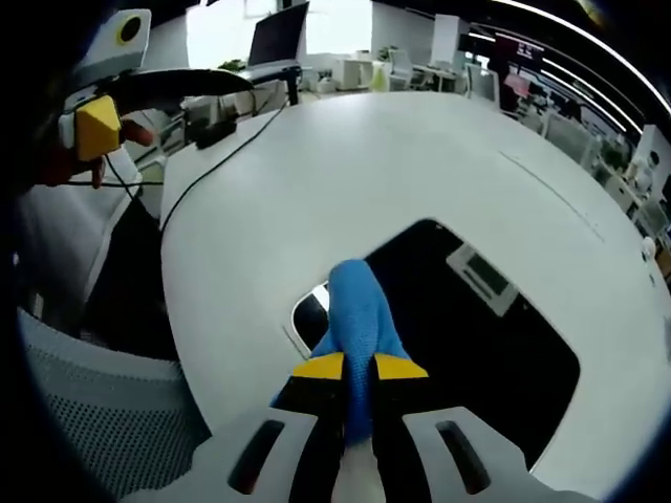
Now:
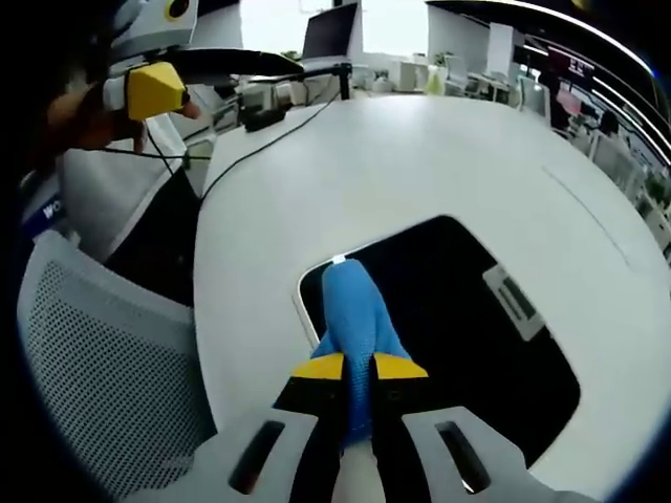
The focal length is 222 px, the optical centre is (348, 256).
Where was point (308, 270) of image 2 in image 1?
[295, 300]
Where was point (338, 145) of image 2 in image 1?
[296, 154]
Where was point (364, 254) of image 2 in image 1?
hidden
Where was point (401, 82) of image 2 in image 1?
[344, 80]
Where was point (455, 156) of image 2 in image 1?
[417, 154]
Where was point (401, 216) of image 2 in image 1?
[377, 225]
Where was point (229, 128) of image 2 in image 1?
[177, 147]
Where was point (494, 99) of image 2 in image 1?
[440, 88]
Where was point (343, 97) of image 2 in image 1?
[292, 103]
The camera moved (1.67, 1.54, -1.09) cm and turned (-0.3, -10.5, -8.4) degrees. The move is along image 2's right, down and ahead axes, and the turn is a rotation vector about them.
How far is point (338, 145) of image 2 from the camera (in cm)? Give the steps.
Match in image 1: (296, 154)
Lens distortion: too large to triangulate
Depth by eye ≈ 30.9 cm
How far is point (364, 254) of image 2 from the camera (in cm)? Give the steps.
Match in image 1: hidden, so can't triangulate
Depth by eye ≈ 17.5 cm
